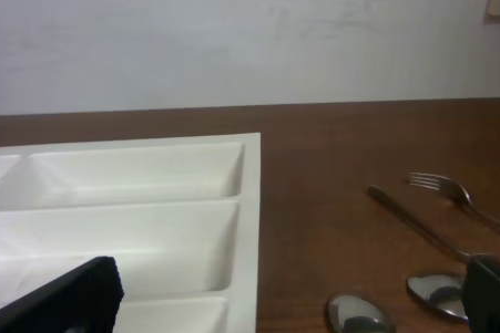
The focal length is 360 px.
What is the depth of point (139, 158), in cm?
40.4
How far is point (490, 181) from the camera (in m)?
0.411
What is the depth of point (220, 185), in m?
0.417
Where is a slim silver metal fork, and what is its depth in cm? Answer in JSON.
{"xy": [437, 183], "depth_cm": 41.0}
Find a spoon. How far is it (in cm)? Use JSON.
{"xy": [360, 323], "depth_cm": 26.5}
